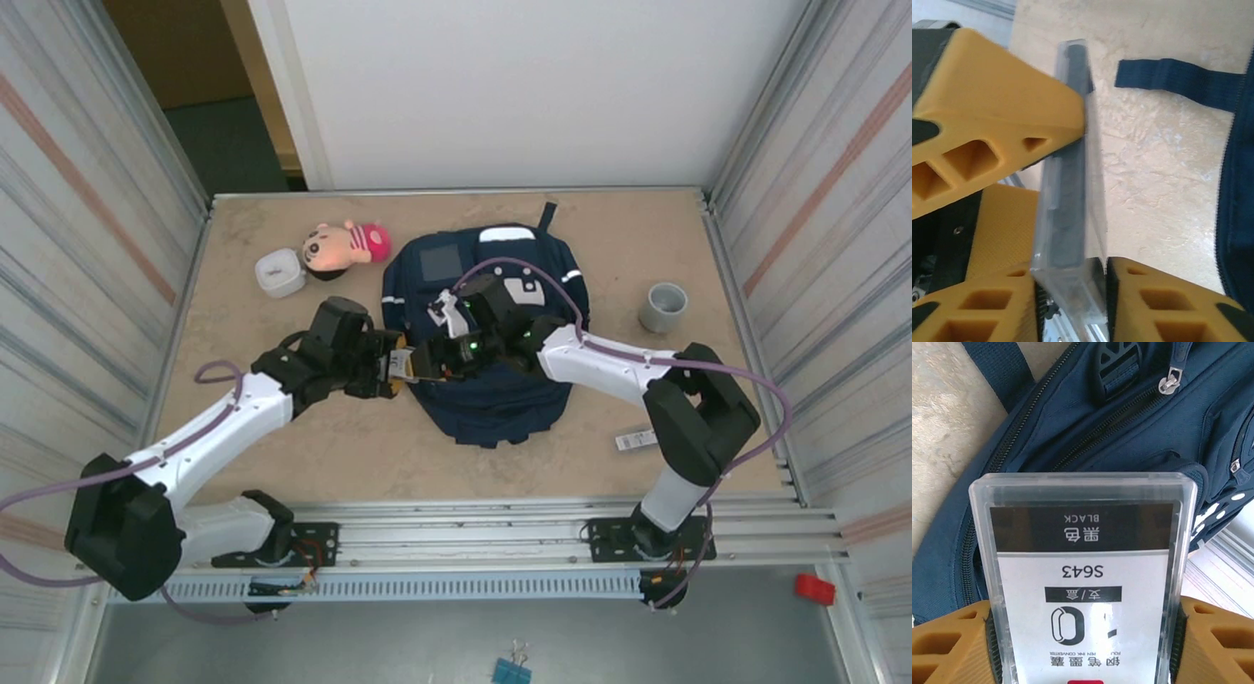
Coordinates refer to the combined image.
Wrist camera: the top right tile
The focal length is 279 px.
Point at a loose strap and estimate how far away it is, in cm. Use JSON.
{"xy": [1176, 78], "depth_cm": 21.0}
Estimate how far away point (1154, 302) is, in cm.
7.3
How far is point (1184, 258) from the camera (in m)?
0.213
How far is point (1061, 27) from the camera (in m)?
0.353
